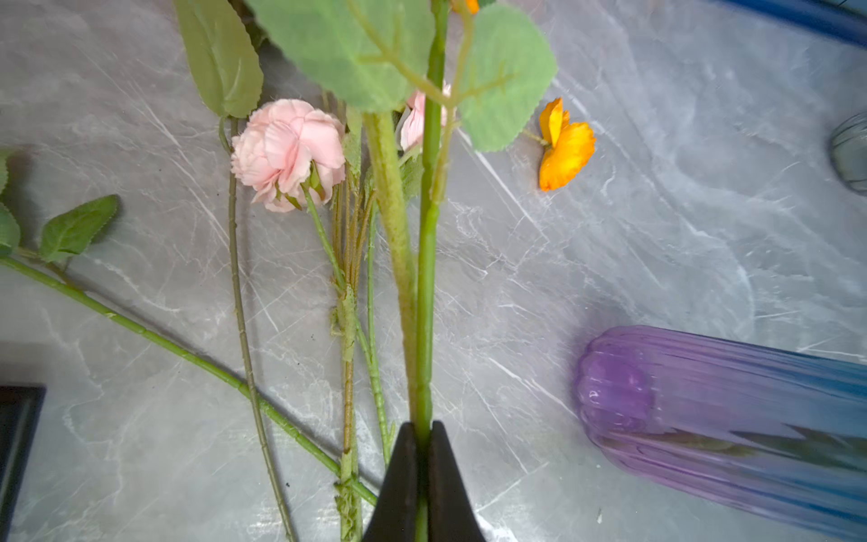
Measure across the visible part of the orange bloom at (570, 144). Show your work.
True span ≈ 3.8 cm
Endpoints: (550, 144), (594, 144)
Apparent span = 594 - 550 = 44 px
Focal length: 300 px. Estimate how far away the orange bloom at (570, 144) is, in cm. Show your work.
Depth = focal length × true span / apparent span = 300 × 3.8 / 44 = 25.9 cm
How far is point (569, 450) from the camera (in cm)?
25.1
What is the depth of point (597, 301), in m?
0.28
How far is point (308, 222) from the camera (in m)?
0.24
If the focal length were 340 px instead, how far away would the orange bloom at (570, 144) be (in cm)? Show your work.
Depth = focal length × true span / apparent span = 340 × 3.8 / 44 = 29.4 cm
